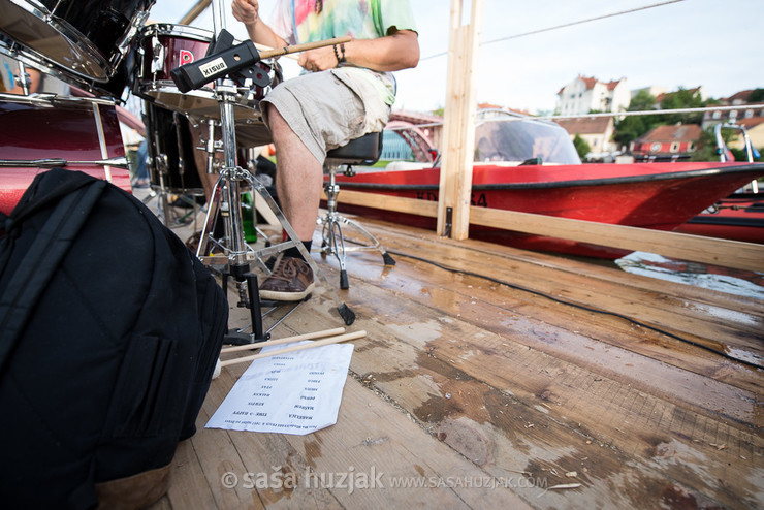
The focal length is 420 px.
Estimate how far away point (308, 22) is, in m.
1.37
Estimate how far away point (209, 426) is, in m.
0.71
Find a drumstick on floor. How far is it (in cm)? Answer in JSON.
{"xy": [297, 348], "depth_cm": 90.4}
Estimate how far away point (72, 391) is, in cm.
50.6
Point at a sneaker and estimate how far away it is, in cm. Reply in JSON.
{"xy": [288, 281], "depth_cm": 116.6}
